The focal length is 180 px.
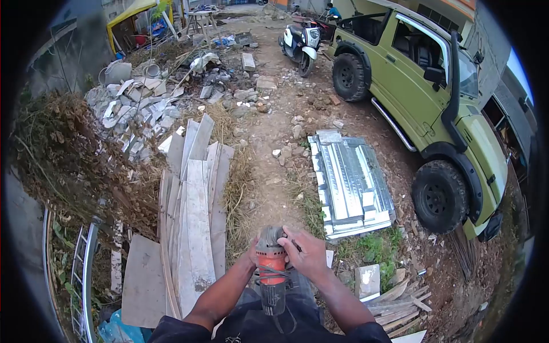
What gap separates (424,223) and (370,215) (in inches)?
31.91

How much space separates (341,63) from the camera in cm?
203.3

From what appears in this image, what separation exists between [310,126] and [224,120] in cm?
100.0

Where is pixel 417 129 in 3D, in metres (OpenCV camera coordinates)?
(1.426, -0.451, 1.262)

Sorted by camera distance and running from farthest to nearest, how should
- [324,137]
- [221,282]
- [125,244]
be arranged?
[324,137]
[125,244]
[221,282]

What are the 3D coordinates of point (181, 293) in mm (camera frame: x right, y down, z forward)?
(-654, 848, 912)

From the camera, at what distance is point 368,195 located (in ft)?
4.573

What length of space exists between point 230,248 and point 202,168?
728 mm

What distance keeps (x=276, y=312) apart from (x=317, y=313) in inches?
11.08

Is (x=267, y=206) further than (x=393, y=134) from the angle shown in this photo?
No

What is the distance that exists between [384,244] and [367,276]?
16.89 inches

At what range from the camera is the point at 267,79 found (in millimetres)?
2541

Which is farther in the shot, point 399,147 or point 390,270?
point 399,147

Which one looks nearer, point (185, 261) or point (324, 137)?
point (185, 261)

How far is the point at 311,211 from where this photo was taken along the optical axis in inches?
57.89

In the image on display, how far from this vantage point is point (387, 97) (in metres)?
1.531

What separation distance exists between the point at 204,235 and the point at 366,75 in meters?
2.421

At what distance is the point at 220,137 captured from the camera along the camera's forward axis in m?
1.834

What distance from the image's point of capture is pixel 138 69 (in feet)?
7.402

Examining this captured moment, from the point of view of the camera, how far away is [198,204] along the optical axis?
4.266 feet

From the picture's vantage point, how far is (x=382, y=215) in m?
1.314

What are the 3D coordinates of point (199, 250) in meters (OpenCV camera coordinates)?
(-0.558, 0.566, 1.151)

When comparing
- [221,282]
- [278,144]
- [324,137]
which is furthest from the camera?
[278,144]
